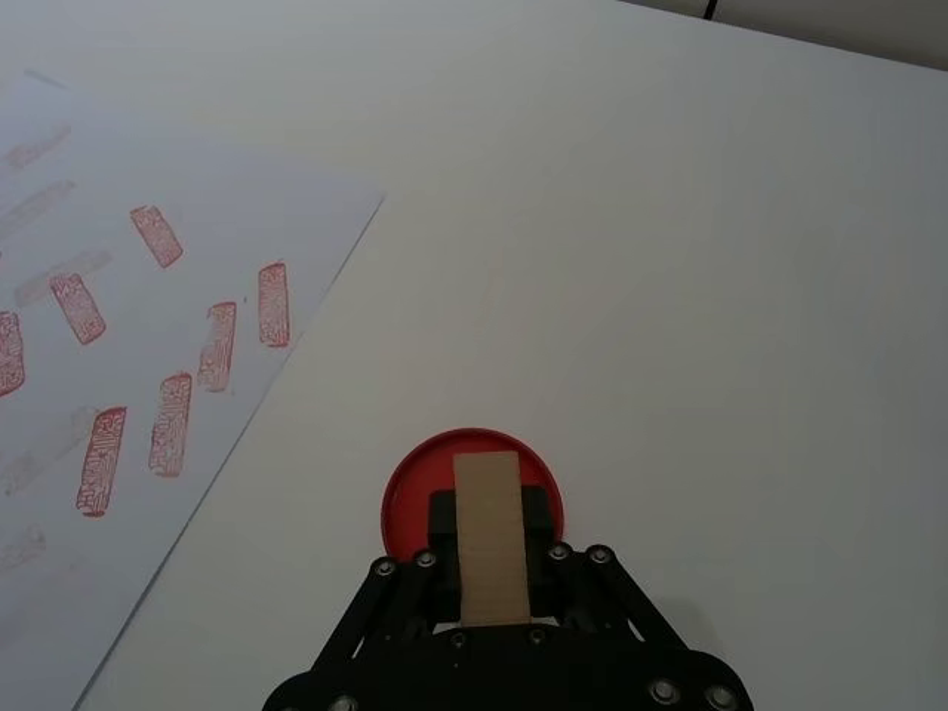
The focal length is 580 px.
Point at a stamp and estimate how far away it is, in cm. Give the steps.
Pixel: (99, 462)
Edges: (89, 515), (111, 408)
Size in the image = √((111 - 89)² + (515 - 408)²) = 109 px
Real size ≈ 4.1 cm
Distance from the camera = focal length · real size / size in the image = 580 · 4.1 / 109 = 21.8 cm
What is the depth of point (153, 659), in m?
0.190
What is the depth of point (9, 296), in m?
0.249
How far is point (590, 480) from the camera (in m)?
0.225
